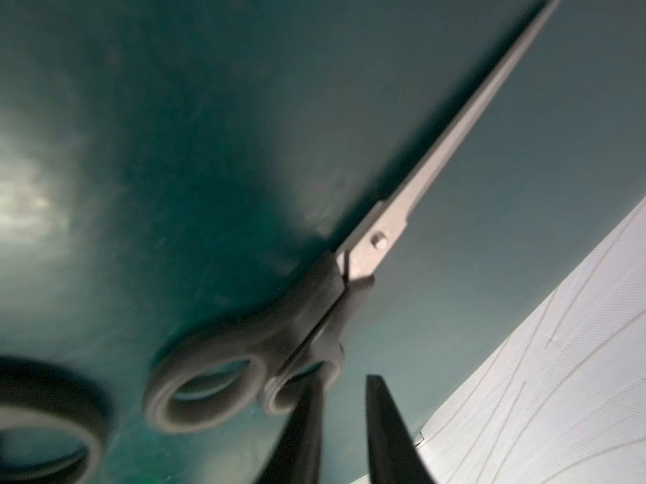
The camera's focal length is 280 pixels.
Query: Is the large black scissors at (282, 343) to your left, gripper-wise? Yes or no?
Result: Yes
